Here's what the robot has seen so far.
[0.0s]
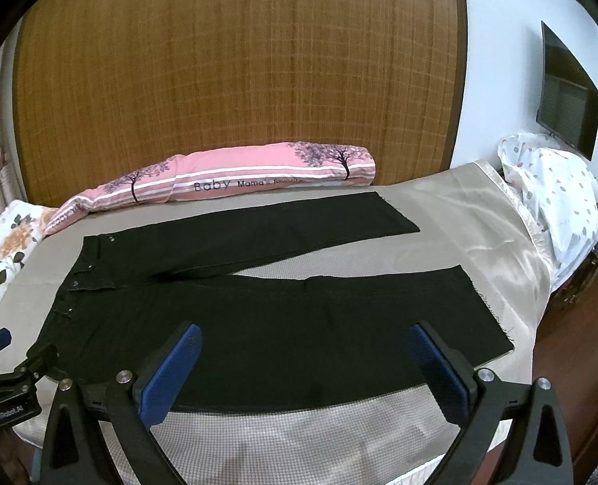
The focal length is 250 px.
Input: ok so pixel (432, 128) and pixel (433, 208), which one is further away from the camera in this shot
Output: Pixel (432, 128)
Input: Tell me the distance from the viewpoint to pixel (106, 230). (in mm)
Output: 510 mm
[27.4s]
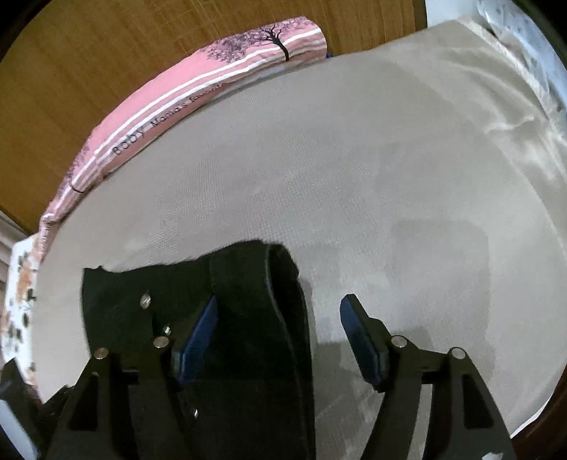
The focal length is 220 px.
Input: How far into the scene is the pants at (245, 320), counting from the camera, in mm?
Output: 114 mm
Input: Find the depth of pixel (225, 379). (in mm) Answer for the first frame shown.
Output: 244 mm
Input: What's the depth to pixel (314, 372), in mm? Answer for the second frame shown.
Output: 136 mm
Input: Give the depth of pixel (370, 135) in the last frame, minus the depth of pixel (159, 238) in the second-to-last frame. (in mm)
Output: -243 mm
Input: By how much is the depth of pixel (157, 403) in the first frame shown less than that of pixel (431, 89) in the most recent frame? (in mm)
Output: 176 mm
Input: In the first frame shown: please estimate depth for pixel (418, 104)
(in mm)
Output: 663 mm
